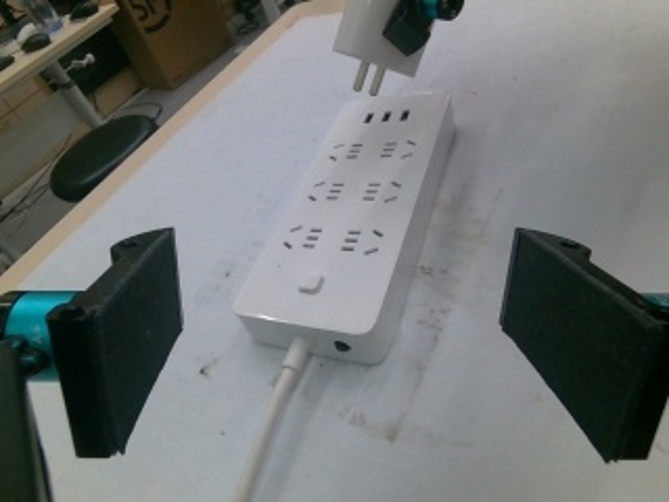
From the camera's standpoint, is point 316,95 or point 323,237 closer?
point 323,237

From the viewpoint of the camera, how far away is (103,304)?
6.8 cm

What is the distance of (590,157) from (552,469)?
198 mm

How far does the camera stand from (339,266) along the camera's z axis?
0.25m

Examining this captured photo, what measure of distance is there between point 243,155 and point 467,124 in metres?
0.20

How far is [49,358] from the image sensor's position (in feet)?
0.24

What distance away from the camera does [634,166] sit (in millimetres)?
283

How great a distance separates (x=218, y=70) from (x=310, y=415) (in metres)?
2.57

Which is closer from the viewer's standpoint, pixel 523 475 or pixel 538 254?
pixel 538 254

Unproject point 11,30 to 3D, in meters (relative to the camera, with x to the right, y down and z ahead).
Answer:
(-1.098, -0.751, 1.453)

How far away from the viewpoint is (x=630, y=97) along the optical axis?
1.070 ft

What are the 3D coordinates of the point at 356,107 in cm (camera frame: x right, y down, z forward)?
(1.7, -11.4, 36.4)

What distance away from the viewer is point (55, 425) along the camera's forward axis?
0.27 m

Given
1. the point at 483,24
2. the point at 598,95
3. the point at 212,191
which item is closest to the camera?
the point at 598,95

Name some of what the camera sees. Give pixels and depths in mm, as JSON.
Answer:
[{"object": "strip", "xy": [360, 241], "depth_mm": 263}, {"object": "charger", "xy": [381, 36], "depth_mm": 232}]

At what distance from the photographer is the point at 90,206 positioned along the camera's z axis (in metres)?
0.46

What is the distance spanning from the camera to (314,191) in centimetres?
30.6

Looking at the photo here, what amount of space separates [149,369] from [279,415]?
0.507 feet
